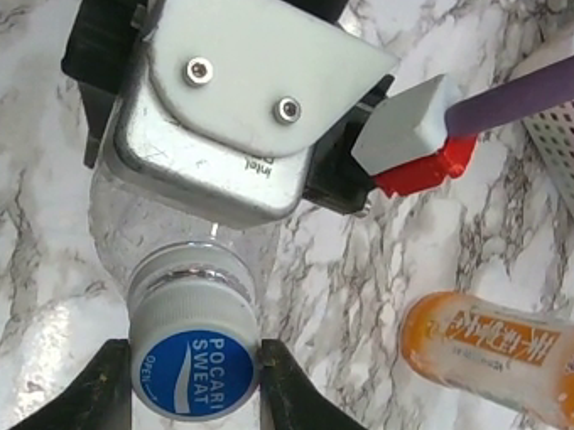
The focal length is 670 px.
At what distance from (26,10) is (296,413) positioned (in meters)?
0.341

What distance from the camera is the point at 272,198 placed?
0.140m

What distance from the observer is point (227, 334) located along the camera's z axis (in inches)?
5.45

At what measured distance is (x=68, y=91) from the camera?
0.379 meters

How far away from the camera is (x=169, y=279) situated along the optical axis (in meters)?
0.151

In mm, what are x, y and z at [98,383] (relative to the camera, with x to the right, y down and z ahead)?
(-32, 29, 110)

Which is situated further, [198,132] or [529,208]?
[529,208]

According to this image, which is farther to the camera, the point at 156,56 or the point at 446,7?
the point at 446,7

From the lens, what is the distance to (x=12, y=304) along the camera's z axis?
368 millimetres

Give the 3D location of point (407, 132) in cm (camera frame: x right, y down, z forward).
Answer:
(2.2, -1.5, 12.8)

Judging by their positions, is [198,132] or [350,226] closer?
[198,132]

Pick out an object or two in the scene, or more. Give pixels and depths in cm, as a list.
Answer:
- blue cap (194, 366): 13.8 cm

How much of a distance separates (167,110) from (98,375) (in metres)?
0.053

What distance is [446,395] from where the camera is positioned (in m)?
0.504

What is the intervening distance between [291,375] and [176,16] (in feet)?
0.234

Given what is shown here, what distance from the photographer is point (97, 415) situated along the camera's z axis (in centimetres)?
9.6

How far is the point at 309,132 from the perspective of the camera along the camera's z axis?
13.9 centimetres

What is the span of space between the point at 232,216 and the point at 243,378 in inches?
1.40
